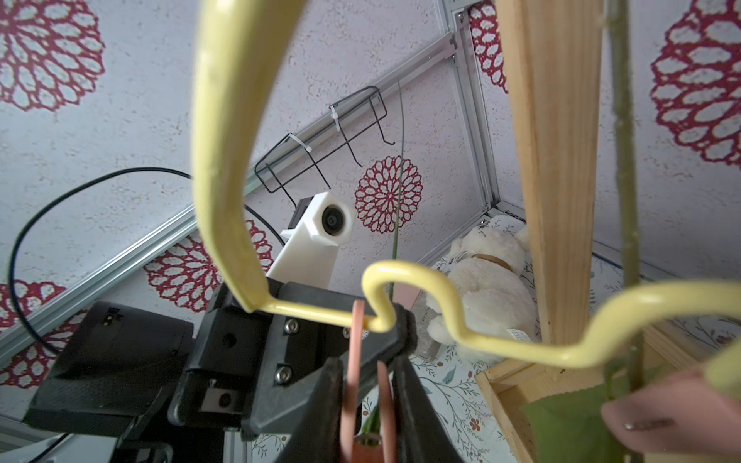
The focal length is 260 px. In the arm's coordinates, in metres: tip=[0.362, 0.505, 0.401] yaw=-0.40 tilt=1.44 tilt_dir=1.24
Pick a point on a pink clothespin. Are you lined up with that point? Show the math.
Pink clothespin: pixel (354, 340)
Spot straight below the gripper: (369, 374)
Gap right in the picture ≈ 0.002 m
Gap up in the picture ≈ 0.002 m
Picture right, in the arm's axes = (cos(yaw), sin(yaw)) = (cos(-0.40), sin(-0.40)) = (0.921, -0.389)
Picture up, in the arm's axes = (-sin(yaw), cos(yaw)) = (0.389, 0.921)
Move = gap right × picture right + gap up × picture up = 0.002 × (0.921, -0.389) + 0.002 × (0.389, 0.921) = (0.003, 0.001) m
Goal = tip + move = (0.362, 0.505) + (0.003, 0.001) = (0.365, 0.506) m
Distance to move = √(0.003² + 0.001²) = 0.003 m
Lined up (within 0.02 m)? 0.003 < 0.02, so yes
